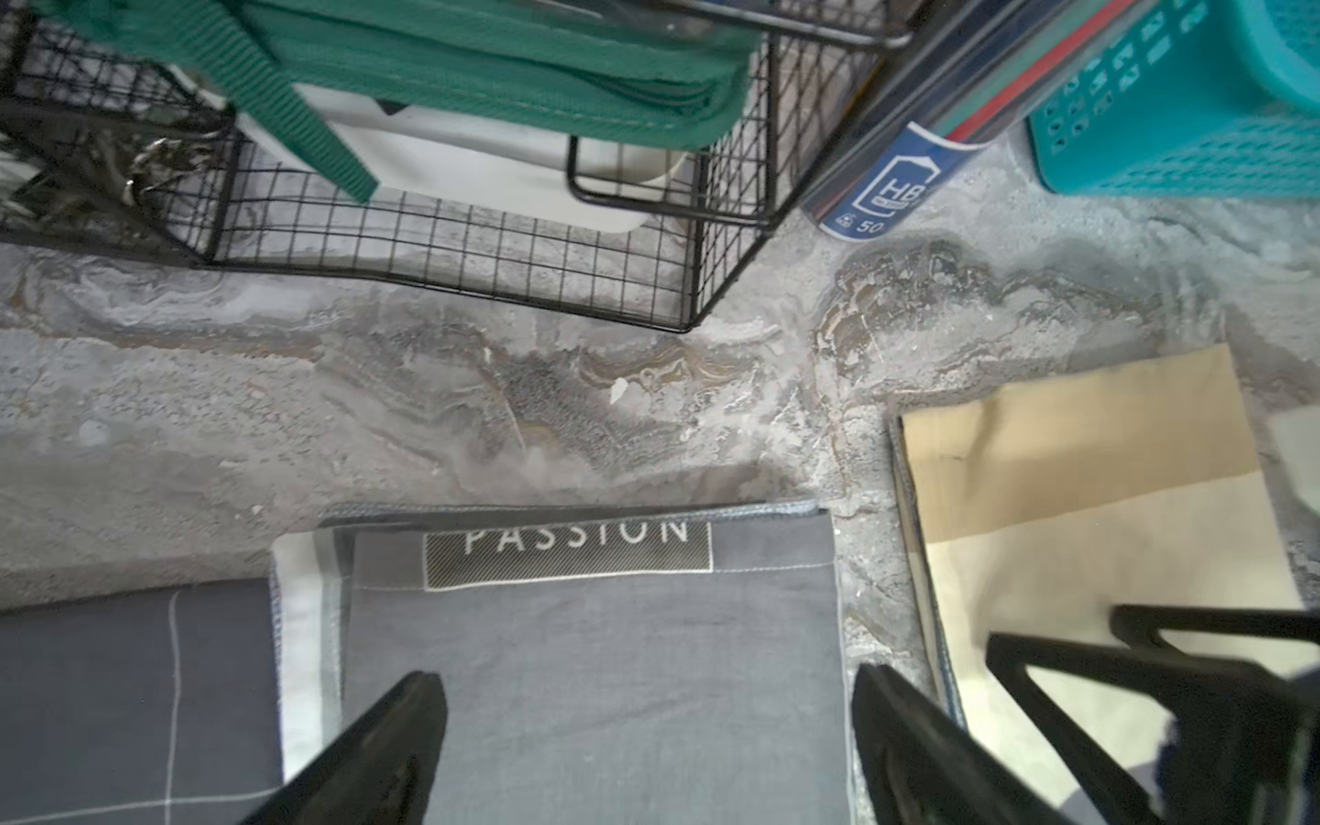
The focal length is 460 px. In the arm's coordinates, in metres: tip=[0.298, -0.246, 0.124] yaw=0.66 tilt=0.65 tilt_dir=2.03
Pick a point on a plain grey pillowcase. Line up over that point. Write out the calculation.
Plain grey pillowcase: pixel (592, 630)
Where the gripper would land: (613, 584)
Error right in the picture ≈ -0.009 m
Error up in the picture ≈ -0.018 m
Picture right, in the arm's axes = (cos(yaw), sin(yaw)) = (cos(0.66), sin(0.66)) = (0.790, 0.613)
Picture up, in the arm's axes = (-sin(yaw), cos(yaw)) = (-0.613, 0.790)
Move = error right · picture right + error up · picture up = -0.009 · (0.790, 0.613) + (-0.018) · (-0.613, 0.790) = (0.004, -0.020) m
New position = tip + move = (0.298, -0.246) + (0.004, -0.020) = (0.302, -0.266) m
Distance to move = √(0.004² + (-0.020)²) = 0.02040 m
Lined up before the move (within 0.02 m)? 0.02040 ≥ 0.02, so no
